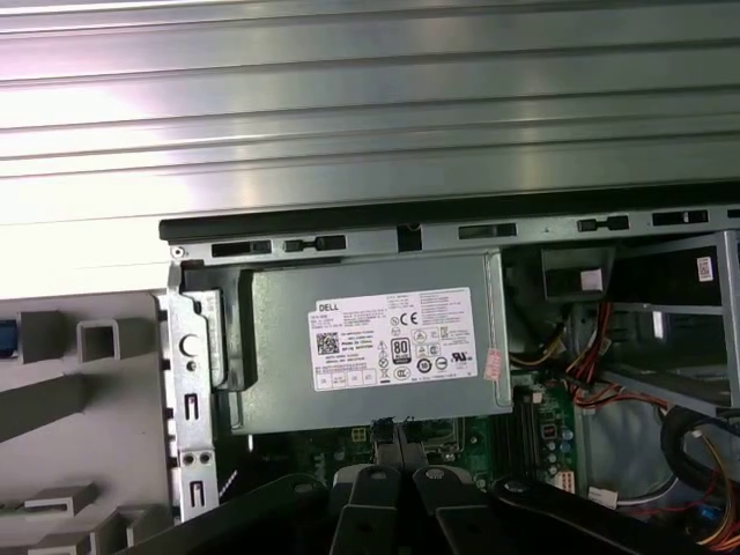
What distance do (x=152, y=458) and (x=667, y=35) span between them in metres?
0.55

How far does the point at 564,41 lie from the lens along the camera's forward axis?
0.38 m

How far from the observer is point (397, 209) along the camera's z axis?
0.21 m

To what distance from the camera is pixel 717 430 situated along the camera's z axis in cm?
36.7

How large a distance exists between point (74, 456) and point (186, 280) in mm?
260

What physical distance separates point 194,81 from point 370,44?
149mm

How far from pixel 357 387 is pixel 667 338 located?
0.29 m

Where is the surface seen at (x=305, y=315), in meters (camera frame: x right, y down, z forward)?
(-0.030, 0.015, 0.215)

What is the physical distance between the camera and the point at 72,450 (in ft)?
1.18

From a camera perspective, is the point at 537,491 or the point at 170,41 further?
the point at 170,41

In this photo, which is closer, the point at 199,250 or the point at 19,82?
the point at 199,250

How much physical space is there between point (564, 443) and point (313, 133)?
316mm

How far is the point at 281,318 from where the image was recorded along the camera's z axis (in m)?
0.21

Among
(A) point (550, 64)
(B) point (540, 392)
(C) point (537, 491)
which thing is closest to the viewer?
(C) point (537, 491)

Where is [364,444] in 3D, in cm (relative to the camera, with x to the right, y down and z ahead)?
(-0.4, 12.0, 34.0)

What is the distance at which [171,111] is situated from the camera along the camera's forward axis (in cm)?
37.4

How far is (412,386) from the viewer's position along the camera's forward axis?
215 mm

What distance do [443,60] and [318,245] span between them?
0.26 meters

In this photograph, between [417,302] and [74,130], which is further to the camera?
[74,130]

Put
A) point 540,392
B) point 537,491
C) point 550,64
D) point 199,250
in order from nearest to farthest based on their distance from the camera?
point 537,491, point 199,250, point 540,392, point 550,64

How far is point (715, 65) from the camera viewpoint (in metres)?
0.38

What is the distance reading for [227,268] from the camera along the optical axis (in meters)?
0.21

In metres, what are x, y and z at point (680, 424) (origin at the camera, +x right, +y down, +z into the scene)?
(0.206, 0.094, 0.300)
